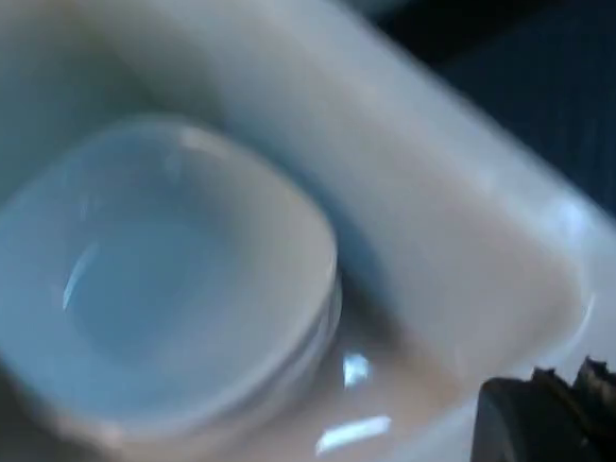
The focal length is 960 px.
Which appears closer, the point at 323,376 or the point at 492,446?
the point at 492,446

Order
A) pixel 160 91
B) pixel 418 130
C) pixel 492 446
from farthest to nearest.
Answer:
pixel 160 91, pixel 418 130, pixel 492 446

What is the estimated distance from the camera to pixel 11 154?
1.537 feet

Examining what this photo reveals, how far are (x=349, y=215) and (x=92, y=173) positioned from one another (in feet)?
0.333

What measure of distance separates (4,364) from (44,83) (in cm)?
21.2

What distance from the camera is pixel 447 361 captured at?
1.256 feet

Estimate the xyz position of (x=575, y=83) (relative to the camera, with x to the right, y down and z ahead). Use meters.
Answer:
(0.127, -0.071, 0.479)

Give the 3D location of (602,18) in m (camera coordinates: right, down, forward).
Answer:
(0.146, -0.107, 0.500)

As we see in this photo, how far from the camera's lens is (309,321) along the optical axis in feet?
1.120

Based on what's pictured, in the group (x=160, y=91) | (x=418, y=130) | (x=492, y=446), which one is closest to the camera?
(x=492, y=446)

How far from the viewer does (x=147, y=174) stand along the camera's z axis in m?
0.372

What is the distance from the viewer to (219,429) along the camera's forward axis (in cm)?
32.6

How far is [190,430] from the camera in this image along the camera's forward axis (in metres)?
0.314

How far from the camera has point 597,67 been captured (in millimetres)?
484

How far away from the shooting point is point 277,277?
35.9 centimetres

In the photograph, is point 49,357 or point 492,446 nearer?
point 492,446

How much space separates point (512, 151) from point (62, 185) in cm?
16.8

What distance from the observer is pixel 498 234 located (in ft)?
0.979

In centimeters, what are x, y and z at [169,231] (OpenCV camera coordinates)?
(-5.5, 0.0, 37.6)

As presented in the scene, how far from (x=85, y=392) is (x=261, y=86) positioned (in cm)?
13.5

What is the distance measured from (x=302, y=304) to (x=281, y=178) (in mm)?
51

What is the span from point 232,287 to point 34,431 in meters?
0.109

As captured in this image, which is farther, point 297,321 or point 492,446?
point 297,321
